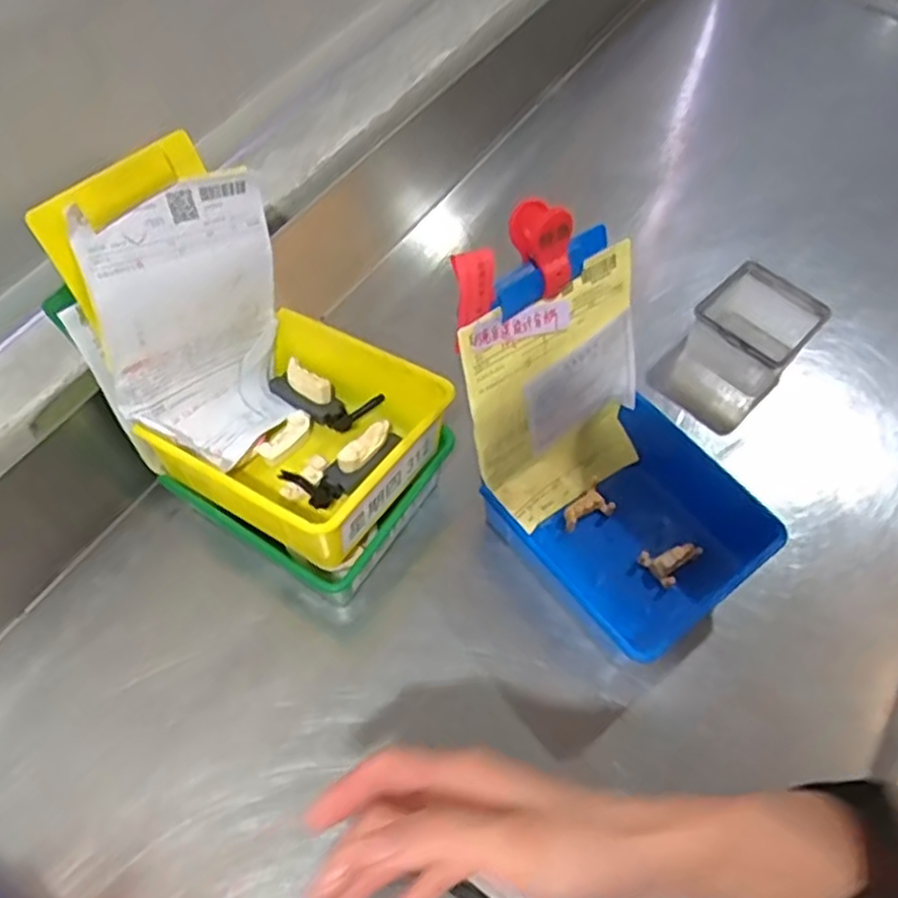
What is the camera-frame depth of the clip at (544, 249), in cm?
48.0
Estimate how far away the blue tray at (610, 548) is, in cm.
58.2
